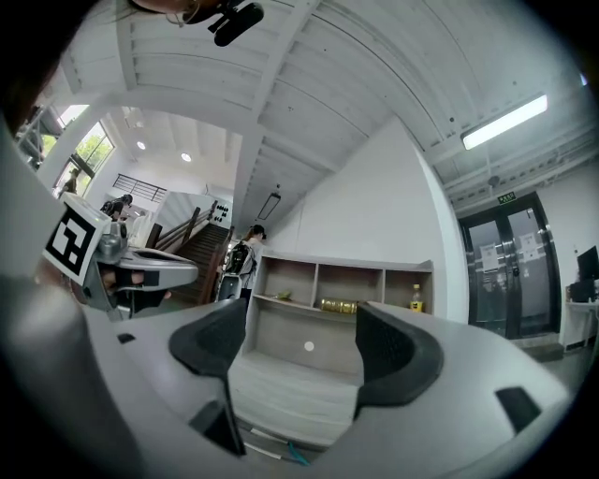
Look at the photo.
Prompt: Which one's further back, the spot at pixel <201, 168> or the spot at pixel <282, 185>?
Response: That would be the spot at pixel <201, 168>.

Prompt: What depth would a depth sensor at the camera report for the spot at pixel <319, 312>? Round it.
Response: 68 cm, roughly.

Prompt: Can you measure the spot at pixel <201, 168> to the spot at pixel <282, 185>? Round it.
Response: Close to 318 cm.

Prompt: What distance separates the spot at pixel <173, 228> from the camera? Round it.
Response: The spot at pixel <173, 228> sits about 281 cm away.

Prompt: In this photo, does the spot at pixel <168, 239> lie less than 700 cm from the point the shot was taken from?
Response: Yes

